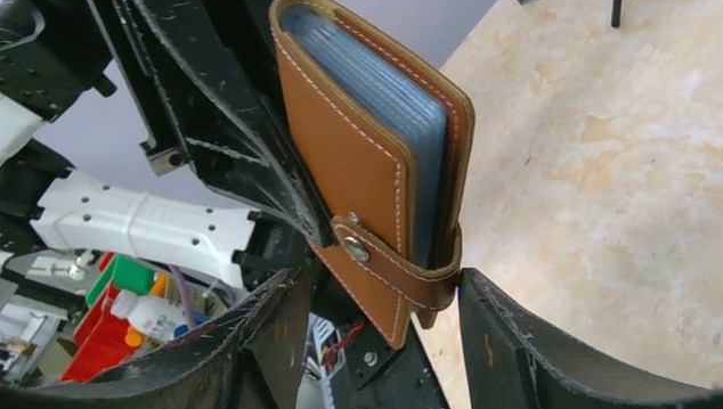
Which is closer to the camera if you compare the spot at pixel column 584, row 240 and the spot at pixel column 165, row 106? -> Looks like the spot at pixel column 165, row 106.
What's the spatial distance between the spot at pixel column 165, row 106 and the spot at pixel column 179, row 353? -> Straight line: 0.150 m.
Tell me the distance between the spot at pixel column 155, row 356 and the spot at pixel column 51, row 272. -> Roughly 1.444 m in a straight line.
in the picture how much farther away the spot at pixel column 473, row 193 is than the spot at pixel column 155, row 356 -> 0.415 m farther.
